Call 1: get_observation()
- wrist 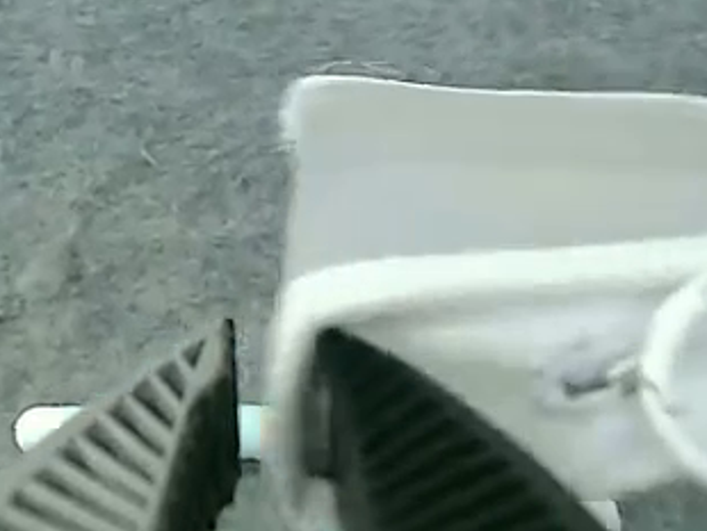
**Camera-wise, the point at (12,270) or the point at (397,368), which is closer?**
The point at (397,368).

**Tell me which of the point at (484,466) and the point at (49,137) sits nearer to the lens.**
The point at (484,466).

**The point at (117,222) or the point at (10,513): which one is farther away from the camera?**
The point at (117,222).

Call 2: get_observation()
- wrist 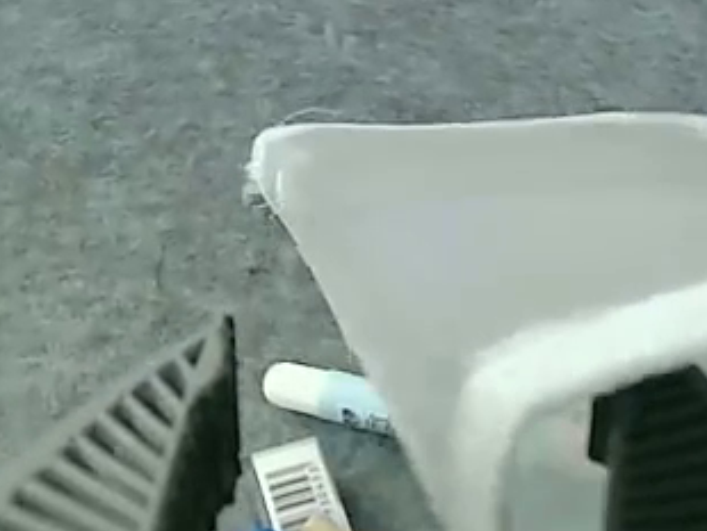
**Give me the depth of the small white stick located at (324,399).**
About 24.3 cm.

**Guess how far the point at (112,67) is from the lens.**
About 33.2 cm.

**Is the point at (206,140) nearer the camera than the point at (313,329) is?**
No.

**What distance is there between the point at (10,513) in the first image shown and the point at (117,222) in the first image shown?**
About 17.3 cm.

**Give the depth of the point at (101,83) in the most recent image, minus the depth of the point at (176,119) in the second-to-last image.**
4.3 cm.

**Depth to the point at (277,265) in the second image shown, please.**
About 28.0 cm.

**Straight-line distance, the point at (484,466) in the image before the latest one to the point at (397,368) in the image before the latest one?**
About 2.1 cm.

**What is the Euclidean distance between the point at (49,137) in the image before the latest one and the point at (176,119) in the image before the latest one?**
About 3.5 cm.

